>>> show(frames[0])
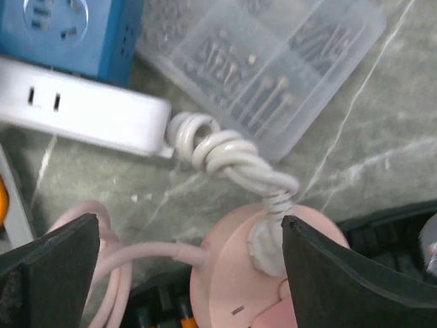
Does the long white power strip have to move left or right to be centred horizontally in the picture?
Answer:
Right.
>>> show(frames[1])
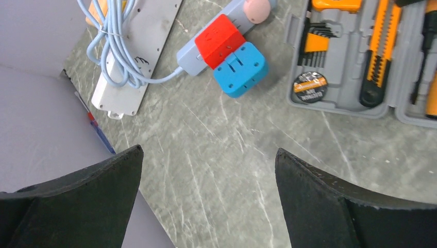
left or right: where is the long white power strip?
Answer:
Left.
